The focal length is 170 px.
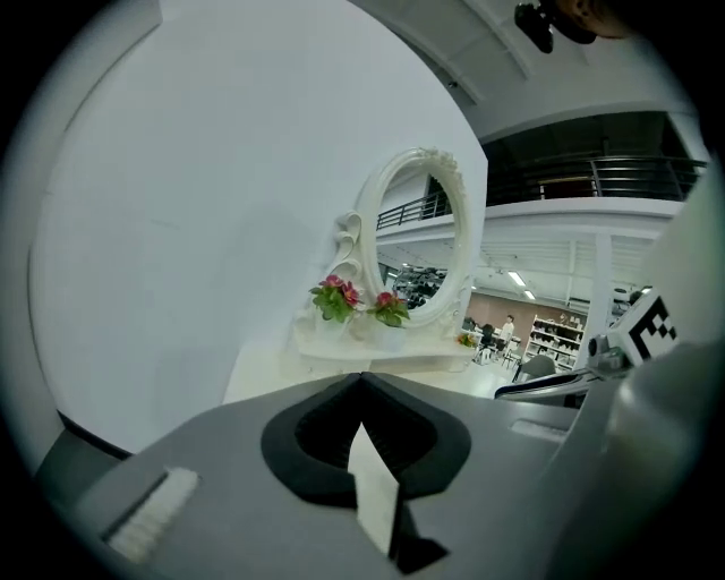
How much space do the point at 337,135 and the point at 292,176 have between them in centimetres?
19.2

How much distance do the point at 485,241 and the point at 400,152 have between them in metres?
3.57

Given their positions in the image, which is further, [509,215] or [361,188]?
[509,215]

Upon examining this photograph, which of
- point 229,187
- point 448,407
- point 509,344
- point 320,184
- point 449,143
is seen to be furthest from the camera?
point 509,344

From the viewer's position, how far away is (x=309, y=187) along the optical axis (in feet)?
1.31

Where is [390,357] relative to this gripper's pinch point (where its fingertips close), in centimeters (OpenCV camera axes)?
(5.9, 11.1, 28.3)

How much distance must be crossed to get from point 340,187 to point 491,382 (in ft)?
2.94

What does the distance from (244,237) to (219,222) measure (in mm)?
70

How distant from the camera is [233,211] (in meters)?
0.32

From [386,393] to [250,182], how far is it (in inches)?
19.15

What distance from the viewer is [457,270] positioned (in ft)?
2.26

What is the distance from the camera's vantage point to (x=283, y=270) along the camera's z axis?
1.325 ft

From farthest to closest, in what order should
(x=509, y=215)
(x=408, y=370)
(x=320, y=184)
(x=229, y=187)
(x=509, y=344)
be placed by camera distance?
(x=509, y=344) > (x=509, y=215) > (x=408, y=370) > (x=320, y=184) > (x=229, y=187)

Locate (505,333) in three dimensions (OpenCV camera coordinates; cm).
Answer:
(495.4, 153.1, 480.6)

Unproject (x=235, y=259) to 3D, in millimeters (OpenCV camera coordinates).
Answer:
(-299, -69, 344)

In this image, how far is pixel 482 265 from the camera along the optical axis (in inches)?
146.92

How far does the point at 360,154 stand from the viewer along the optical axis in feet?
1.44

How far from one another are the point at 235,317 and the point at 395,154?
2.147 ft

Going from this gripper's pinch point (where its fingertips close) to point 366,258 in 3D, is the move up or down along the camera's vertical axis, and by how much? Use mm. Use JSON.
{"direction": "up", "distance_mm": 135}

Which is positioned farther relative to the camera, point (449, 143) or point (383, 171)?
point (449, 143)

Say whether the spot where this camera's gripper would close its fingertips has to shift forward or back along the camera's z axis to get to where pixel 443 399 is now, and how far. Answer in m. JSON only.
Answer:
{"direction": "back", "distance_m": 0.043}

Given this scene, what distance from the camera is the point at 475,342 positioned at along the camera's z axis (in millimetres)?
700

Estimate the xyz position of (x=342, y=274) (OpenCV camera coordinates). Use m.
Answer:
(-0.052, -0.039, 0.444)

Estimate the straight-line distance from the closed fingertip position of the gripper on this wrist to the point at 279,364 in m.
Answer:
0.35

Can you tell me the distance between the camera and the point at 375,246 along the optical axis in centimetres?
45.6

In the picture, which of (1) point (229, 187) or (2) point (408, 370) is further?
(2) point (408, 370)

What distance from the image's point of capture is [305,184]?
0.39 metres
